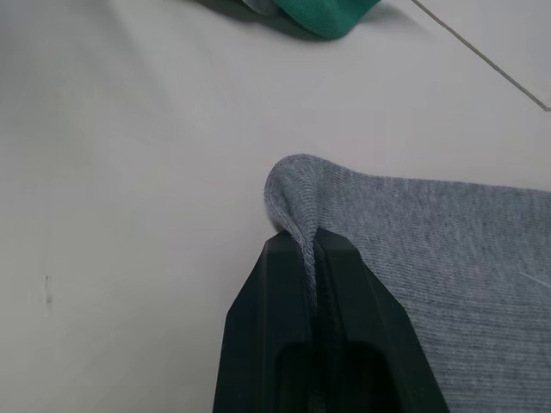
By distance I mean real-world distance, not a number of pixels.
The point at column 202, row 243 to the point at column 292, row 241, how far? 3.2 cm
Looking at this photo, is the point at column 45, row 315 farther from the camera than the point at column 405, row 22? no
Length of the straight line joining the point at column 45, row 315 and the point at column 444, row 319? 10.4 cm
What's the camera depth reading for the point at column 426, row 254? 9.5 cm
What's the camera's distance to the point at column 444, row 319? 8.5 cm
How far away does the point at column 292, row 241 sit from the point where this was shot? 8.0 cm
